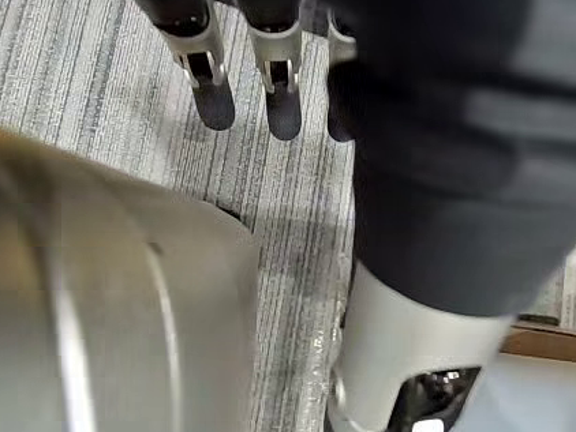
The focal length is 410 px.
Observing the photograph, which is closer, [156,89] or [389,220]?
[389,220]

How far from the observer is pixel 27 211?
0.369 feet

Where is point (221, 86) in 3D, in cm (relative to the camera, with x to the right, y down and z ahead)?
(-2.5, -4.9, 16.5)

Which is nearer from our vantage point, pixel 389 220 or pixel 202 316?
pixel 389 220

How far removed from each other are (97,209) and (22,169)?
33 mm

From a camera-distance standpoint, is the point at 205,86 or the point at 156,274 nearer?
the point at 156,274

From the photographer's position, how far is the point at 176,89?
548 millimetres

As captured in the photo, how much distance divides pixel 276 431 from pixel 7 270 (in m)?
0.45

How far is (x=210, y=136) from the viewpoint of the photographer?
54.0 centimetres

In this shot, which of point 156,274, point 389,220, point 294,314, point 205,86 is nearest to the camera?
point 389,220

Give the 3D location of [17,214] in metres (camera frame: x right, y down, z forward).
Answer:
(-0.065, 0.000, 0.110)

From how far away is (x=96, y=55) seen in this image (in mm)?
543

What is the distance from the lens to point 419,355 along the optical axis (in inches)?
3.37

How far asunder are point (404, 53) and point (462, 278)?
1.62 inches

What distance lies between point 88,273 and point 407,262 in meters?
0.08

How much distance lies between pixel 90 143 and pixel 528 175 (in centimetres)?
54.6

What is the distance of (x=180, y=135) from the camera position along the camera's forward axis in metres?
0.54

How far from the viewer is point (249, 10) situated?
0.446 feet

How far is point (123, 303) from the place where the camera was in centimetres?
11.9

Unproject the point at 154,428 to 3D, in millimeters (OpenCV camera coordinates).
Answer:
(-36, 59, 116)

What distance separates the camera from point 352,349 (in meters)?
0.10

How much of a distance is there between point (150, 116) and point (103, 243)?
46.2 cm

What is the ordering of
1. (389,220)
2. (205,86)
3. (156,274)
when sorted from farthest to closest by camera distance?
1. (205,86)
2. (156,274)
3. (389,220)
